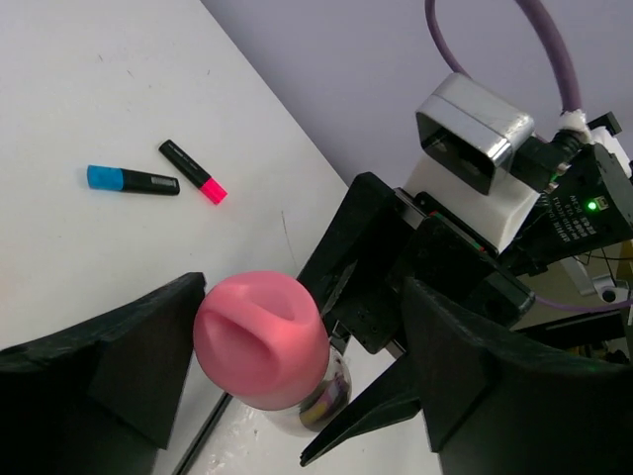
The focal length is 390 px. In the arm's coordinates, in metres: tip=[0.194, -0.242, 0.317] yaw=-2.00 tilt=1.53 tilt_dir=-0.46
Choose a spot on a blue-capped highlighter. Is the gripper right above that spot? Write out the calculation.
Blue-capped highlighter: at (102, 177)
Going straight down, the gripper lands at: (68, 412)
Offset right in the picture ≈ -0.055 m (measured in the arm's xy plane; from this camera angle, the point appears right of the landing spot)
Offset up in the picture ≈ 0.228 m
Picture right, in the arm's axes = (cos(yaw), sin(yaw)) = (cos(-2.00), sin(-2.00)) = (-0.416, -0.909)
Picture up, in the arm's axes = (-sin(yaw), cos(yaw)) = (0.909, -0.416)
Move = offset right × picture right + offset up × picture up = -0.055 × (-0.416, -0.909) + 0.228 × (0.909, -0.416) = (0.230, -0.045) m
Goal = tip + move = (0.194, -0.242) + (0.230, -0.045) = (0.424, -0.287) m
Distance to move = √(0.230² + (-0.045)²) = 0.234 m
Lined up (within 0.02 m)? 0.234 ≥ 0.02, so no
